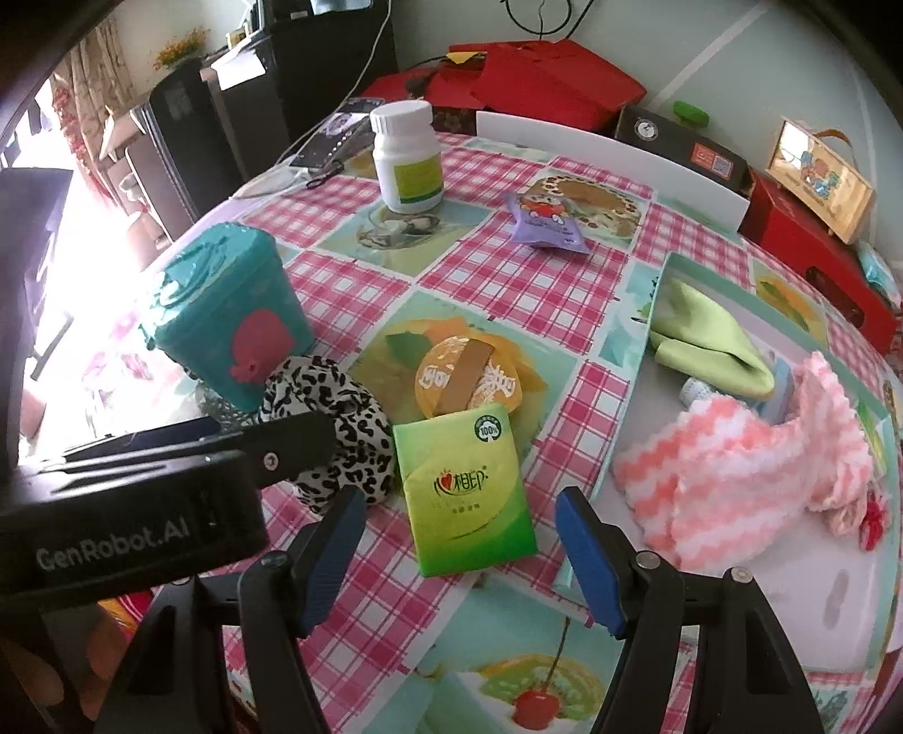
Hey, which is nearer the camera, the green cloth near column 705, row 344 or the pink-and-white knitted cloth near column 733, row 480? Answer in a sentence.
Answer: In the comparison between the green cloth near column 705, row 344 and the pink-and-white knitted cloth near column 733, row 480, the closer to the camera is the pink-and-white knitted cloth.
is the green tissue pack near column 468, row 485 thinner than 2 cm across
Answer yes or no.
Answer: no
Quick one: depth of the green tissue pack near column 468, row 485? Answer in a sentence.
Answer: The green tissue pack near column 468, row 485 appears at a camera distance of 12.8 cm.
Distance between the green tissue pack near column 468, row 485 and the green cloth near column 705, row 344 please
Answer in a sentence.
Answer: The green tissue pack near column 468, row 485 and the green cloth near column 705, row 344 sit about 15.1 cm from each other.
